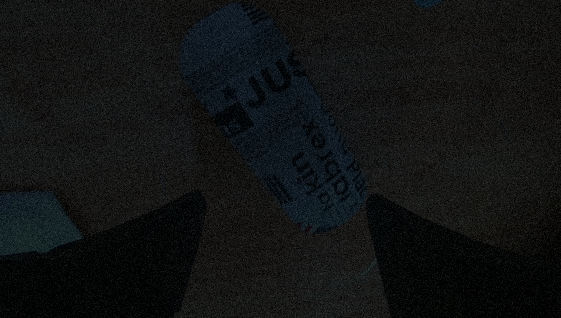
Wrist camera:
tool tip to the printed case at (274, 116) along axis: 4.2cm
